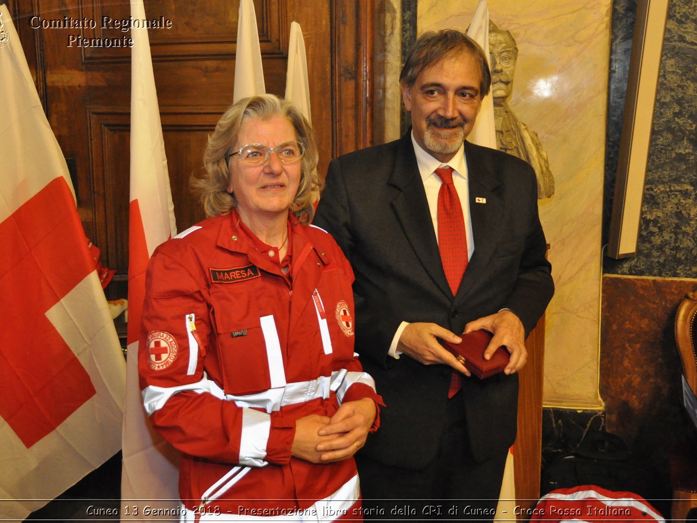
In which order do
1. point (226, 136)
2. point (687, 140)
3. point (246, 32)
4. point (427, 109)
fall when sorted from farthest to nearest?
point (687, 140) > point (246, 32) > point (427, 109) > point (226, 136)

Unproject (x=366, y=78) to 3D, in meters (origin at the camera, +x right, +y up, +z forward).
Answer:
(0.09, 0.90, 2.89)

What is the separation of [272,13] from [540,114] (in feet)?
4.64

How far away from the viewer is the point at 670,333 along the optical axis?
2833 millimetres

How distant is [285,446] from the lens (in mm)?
1340

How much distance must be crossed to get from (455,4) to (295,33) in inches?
32.5

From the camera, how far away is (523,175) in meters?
1.95

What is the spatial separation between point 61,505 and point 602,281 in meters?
2.75

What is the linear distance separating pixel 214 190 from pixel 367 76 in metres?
1.58

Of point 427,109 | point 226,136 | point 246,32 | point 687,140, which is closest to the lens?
point 226,136

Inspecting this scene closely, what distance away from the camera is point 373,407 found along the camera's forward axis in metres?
1.51

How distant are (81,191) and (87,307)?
132 centimetres

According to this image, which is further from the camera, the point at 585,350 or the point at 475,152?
the point at 585,350

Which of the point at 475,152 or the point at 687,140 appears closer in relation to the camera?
the point at 475,152

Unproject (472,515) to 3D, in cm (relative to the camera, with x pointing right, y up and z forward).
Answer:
(39, -79, 181)

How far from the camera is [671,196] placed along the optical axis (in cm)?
277

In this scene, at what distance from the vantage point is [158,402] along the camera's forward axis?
51.6 inches

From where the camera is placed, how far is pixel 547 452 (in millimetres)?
2908

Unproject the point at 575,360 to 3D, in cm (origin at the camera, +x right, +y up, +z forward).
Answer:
(113, -49, 291)

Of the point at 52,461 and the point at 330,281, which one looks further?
the point at 52,461

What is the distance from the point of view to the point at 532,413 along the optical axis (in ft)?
8.20

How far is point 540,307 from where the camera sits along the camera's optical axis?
1.84m

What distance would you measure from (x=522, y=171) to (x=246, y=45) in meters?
1.15
